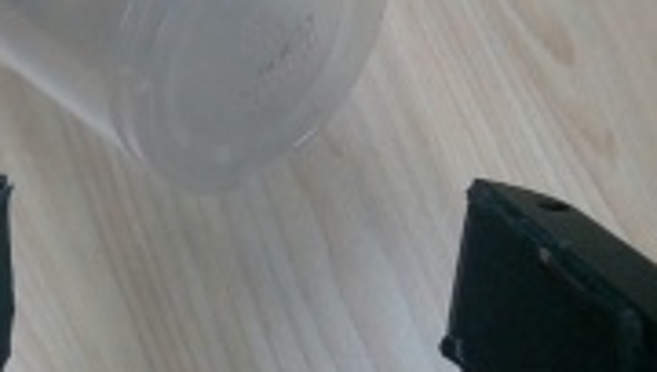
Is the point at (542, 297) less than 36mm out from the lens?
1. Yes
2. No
2
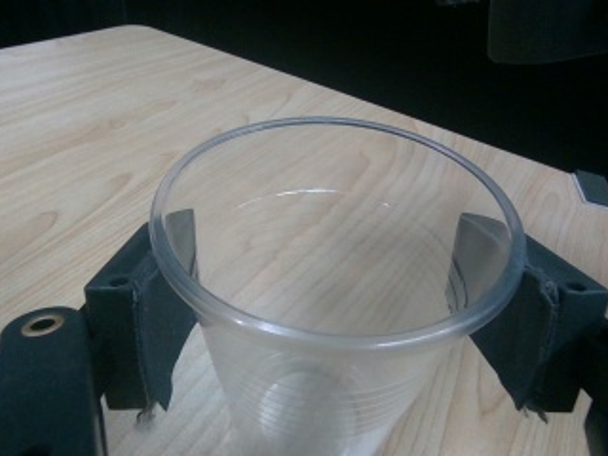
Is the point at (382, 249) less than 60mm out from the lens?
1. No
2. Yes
1
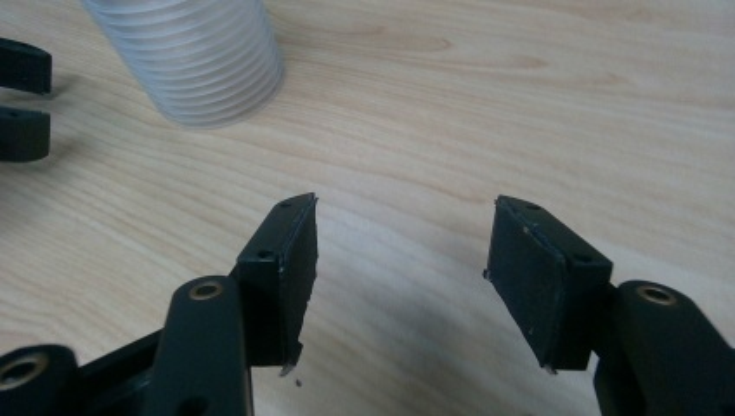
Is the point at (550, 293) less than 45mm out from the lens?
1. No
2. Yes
1
